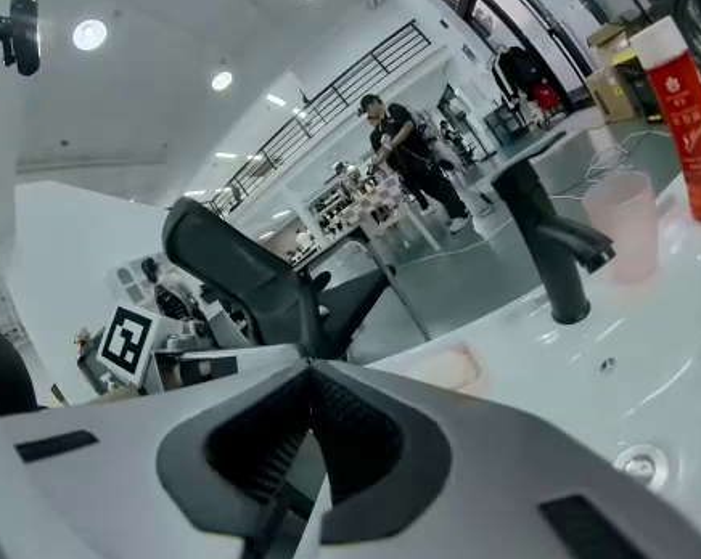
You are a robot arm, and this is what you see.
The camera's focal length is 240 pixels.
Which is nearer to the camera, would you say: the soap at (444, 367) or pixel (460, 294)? The soap at (444, 367).
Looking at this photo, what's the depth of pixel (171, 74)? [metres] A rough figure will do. Roughly 3.4 m.
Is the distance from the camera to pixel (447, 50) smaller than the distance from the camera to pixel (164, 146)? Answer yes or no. Yes.
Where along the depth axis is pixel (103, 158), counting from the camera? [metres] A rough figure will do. Roughly 4.0 m.
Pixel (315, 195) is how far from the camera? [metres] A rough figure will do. Roughly 6.4 m.
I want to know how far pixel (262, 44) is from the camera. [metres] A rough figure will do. Roughly 3.9 m.
